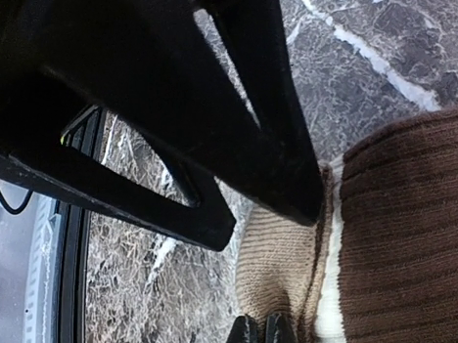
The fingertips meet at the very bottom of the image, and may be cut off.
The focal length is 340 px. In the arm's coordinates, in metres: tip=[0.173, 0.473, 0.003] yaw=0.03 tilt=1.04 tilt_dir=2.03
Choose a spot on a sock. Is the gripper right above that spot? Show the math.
Sock: pixel (449, 257)
Going straight down, the gripper lands at: (261, 330)
Error right in the image ≈ 0.055 m
Error up in the image ≈ 0.015 m
Image right, in the arm's axes = (cos(yaw), sin(yaw)) = (cos(0.03), sin(0.03)) = (1.000, 0.030)
Image up, in the arm's axes = (-sin(yaw), cos(yaw)) = (-0.030, 1.000)
Move = error right · image right + error up · image up = 0.055 · (1.000, 0.030) + 0.015 · (-0.030, 1.000) = (0.055, 0.017) m
New position = tip + move = (0.173, 0.473) + (0.055, 0.017) = (0.228, 0.490) m
Length of the move = √(0.055² + 0.017²) = 0.058 m
Lined up (within 0.02 m)? 0.058 ≥ 0.02, so no
